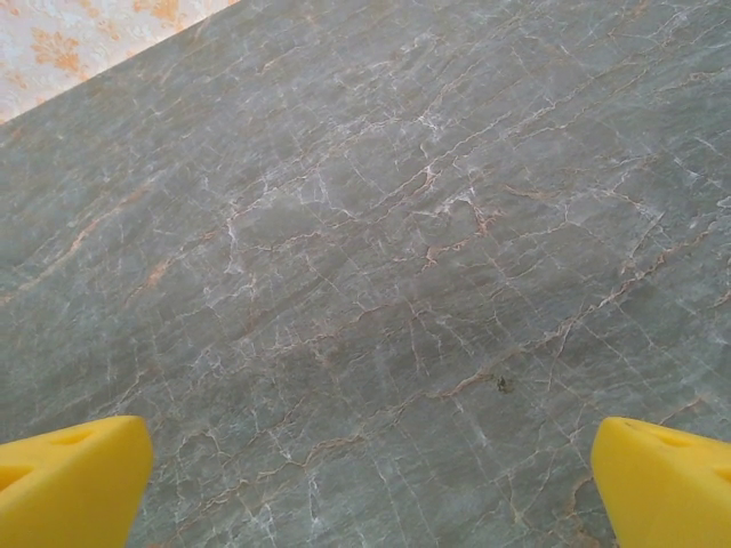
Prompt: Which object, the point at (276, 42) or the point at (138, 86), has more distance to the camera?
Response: The point at (138, 86).

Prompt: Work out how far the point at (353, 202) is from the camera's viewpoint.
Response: 10.6 inches.

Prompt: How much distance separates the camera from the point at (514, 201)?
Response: 9.0 inches.

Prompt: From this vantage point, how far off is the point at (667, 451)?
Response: 2.9 inches.

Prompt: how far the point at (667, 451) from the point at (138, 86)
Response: 21.4 inches.

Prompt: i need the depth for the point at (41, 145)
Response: 19.1 inches.

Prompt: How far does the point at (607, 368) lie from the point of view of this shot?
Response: 6.9 inches.

